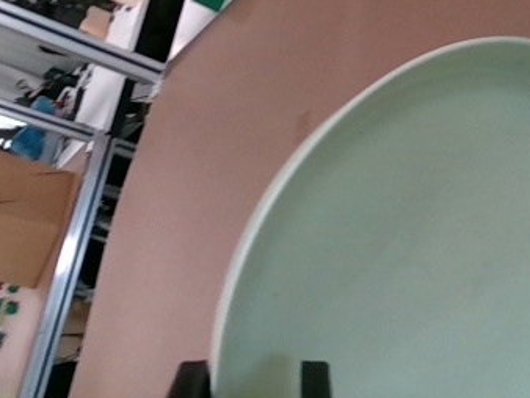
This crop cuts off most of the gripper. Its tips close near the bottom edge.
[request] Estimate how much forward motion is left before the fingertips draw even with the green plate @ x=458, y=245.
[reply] The green plate @ x=458, y=245: 3.0 cm.
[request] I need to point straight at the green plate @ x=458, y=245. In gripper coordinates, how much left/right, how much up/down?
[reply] In the tool frame, pointing the fingers straight at the green plate @ x=458, y=245 calls for a shift of 6.2 cm to the right and 3.5 cm up.
